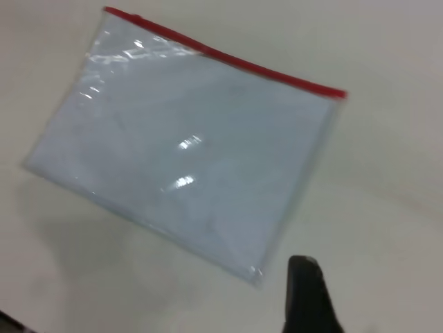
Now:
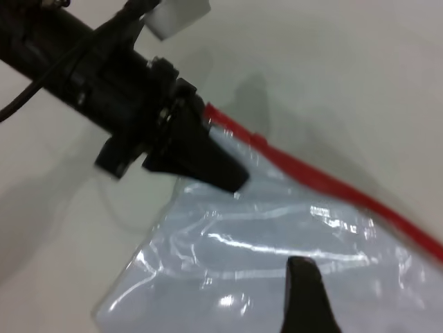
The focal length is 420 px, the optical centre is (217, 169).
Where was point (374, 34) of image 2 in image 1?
out of view
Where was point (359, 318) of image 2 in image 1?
[215, 112]
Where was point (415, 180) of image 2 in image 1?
[231, 38]
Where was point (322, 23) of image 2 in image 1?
out of view
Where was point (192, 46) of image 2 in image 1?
out of view
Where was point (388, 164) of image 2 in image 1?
[215, 33]
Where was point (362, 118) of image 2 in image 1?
[196, 11]
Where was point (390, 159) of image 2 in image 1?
[216, 30]
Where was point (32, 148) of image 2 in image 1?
out of view
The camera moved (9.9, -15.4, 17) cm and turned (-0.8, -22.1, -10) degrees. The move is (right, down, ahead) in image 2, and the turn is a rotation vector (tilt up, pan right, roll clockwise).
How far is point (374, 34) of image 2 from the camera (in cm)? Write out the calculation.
In image 1: out of view, so can't triangulate
Estimated depth ~ 36.4 cm
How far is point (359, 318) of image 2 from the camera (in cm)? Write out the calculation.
In image 1: (215, 112)
Lens distortion: small
Without the rotation = (215, 112) rotated by (0.8, 22.1, 10) degrees = (396, 117)
Parallax in y = 117 - 318 = -201 px
Pixels from centre = 117 - 169 = -52 px
Depth = (focal length * move down - pixels from centre * move ahead) / parallax = (420 * (-15.4) - (-52) * 17) / (-201) = (-6468 - (-884)) / (-201) = -5584 / (-201) = 27.8 cm
